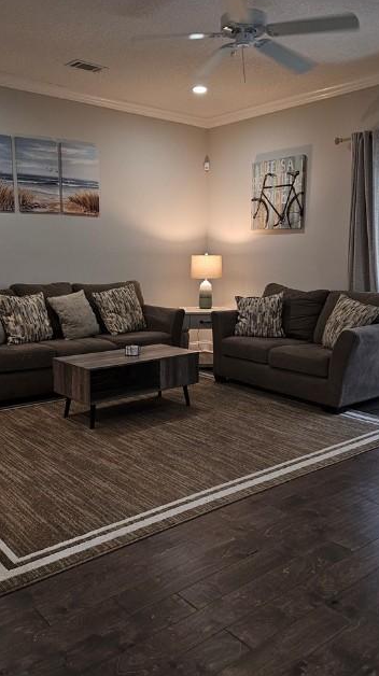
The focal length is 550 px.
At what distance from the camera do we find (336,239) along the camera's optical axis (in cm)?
525

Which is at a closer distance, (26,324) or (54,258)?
(26,324)

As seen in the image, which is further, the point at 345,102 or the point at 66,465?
the point at 345,102

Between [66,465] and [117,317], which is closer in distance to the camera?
[66,465]

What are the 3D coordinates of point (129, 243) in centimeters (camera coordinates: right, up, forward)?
(-66, 104, 599)

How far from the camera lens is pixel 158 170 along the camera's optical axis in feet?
20.2

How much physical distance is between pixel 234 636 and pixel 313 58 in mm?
4197

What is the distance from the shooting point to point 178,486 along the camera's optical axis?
2868 mm

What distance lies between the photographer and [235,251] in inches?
252

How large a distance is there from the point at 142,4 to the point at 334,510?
3140 millimetres

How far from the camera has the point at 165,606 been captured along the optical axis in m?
1.91

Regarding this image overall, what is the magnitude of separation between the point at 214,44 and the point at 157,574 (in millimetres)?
3581

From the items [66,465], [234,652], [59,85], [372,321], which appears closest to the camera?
[234,652]

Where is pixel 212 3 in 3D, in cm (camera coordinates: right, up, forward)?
(14, 206, 335)

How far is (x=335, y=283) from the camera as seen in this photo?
5.30m

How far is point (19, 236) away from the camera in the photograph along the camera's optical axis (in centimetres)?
515

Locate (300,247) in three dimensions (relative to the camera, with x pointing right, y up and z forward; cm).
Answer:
(115, 94, 560)

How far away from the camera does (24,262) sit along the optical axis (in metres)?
5.20

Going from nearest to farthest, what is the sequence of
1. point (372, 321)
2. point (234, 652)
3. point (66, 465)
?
point (234, 652), point (66, 465), point (372, 321)

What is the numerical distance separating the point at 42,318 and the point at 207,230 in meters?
2.74

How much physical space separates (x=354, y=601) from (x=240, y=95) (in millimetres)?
4743

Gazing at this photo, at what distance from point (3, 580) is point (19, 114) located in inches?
168

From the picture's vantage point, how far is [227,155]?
250 inches
